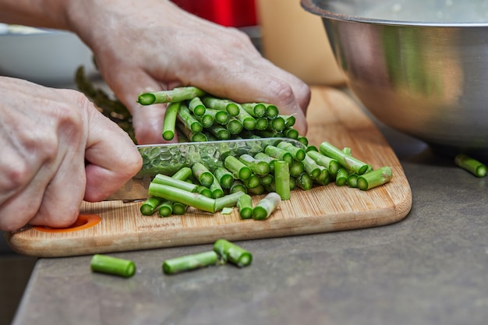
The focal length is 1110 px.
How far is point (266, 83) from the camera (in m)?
1.044
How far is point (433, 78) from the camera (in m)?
0.995
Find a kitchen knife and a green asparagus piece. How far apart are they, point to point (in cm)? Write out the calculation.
Kitchen knife: at (187, 158), depth ≈ 99.8 cm
Green asparagus piece: at (182, 196), depth ≈ 93.9 cm
Difference across the image ≈ 3.3 cm
Depth difference = 99.8 − 93.9 = 5.9 cm
Total distance = √(difference across the image² + depth difference²) = √(3.3² + 5.9²) = 6.8 cm
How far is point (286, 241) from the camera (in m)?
0.915
